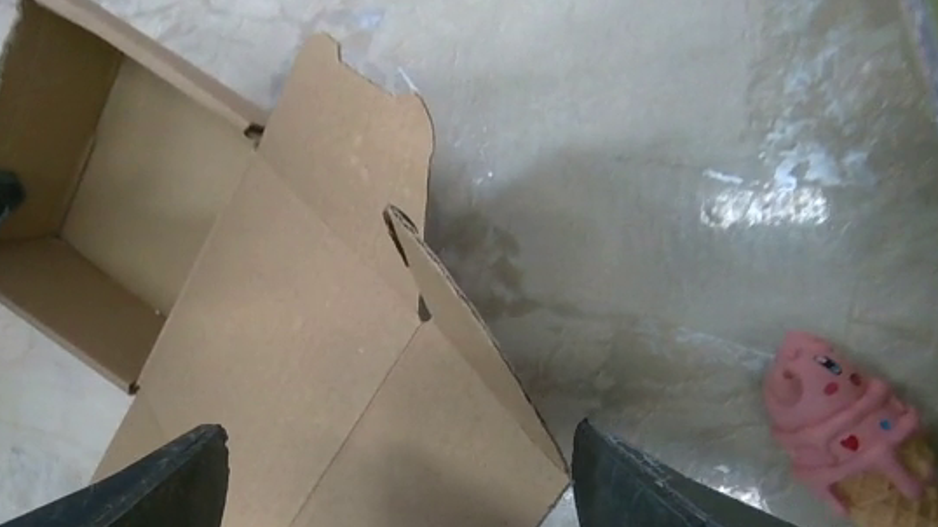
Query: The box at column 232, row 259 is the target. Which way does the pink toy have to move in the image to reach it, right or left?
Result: Left.
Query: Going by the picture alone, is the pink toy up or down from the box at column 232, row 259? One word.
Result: Down.
